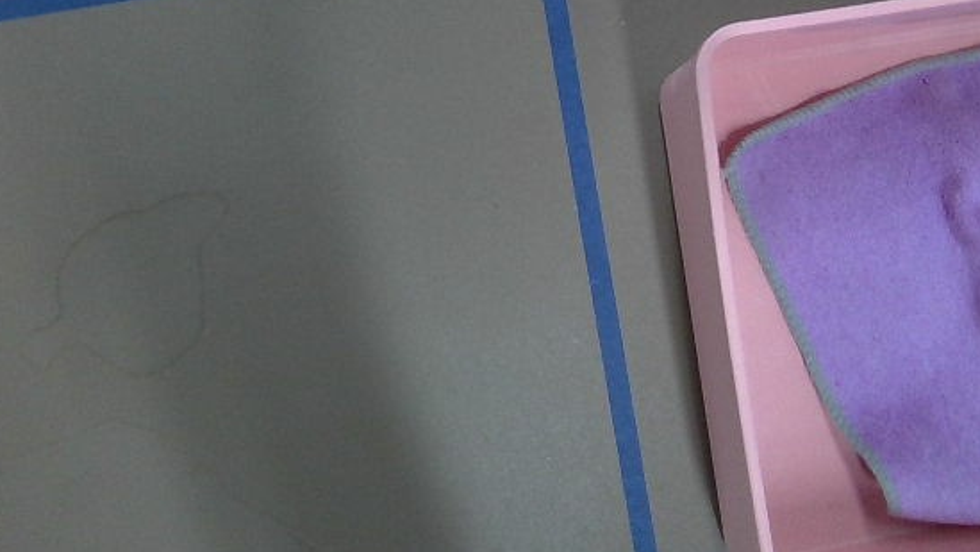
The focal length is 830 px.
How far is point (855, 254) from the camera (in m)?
0.362
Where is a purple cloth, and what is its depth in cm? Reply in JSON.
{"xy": [920, 209], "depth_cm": 35.9}
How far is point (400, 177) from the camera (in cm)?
35.7
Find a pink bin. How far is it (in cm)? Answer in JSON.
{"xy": [805, 522], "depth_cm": 36.7}
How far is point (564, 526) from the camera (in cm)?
36.6
